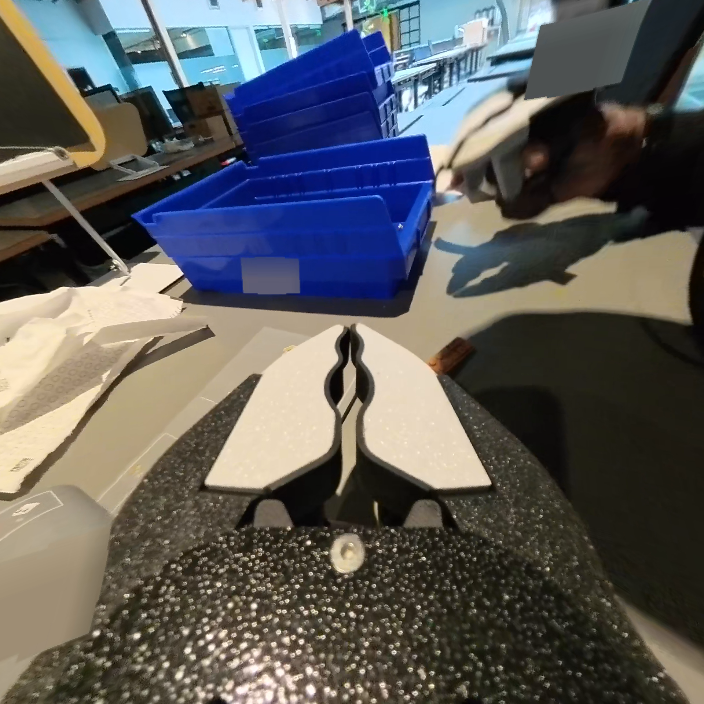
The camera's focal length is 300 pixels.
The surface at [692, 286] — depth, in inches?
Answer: 9.3 inches
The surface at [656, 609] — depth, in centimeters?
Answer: 11.9 centimeters
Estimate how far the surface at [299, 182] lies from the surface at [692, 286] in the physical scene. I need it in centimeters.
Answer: 45.2 centimeters
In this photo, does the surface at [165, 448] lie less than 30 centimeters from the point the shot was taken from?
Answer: Yes
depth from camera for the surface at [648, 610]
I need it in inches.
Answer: 4.7 inches
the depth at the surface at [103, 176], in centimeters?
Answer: 163.5 centimeters
